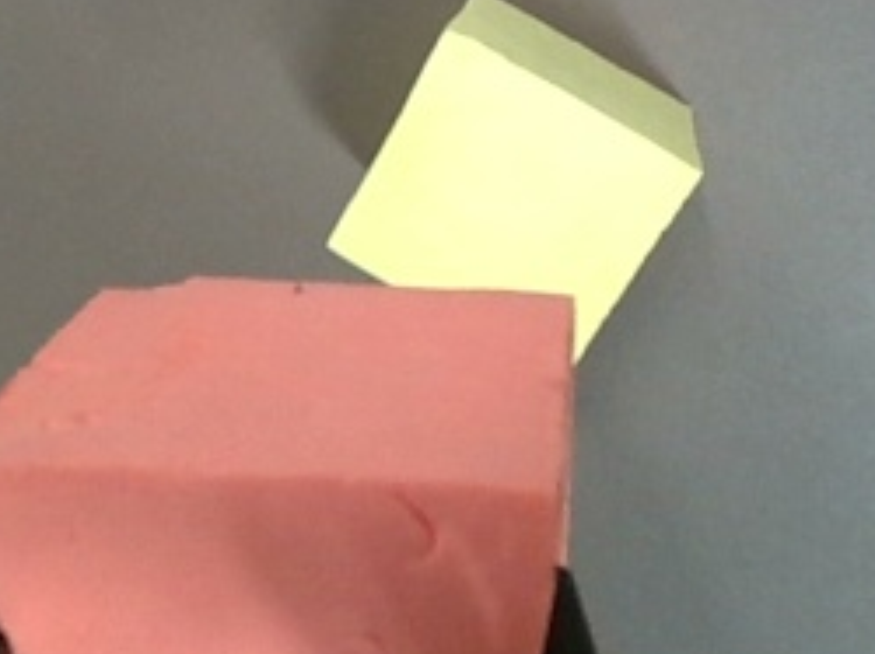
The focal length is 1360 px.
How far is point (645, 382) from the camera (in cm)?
37.2
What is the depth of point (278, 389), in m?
0.15
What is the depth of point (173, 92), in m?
0.37
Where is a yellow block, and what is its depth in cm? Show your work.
Pixel: (537, 166)
Edges: (400, 116), (646, 256)
Size in pixels = sqrt((646 - 400)**2 + (256 - 116)**2) = 283 px
Real size ~ 6.3 cm
Distance = focal length * real size / size in pixels = 1360 * 6.3 / 283 = 30.3 cm
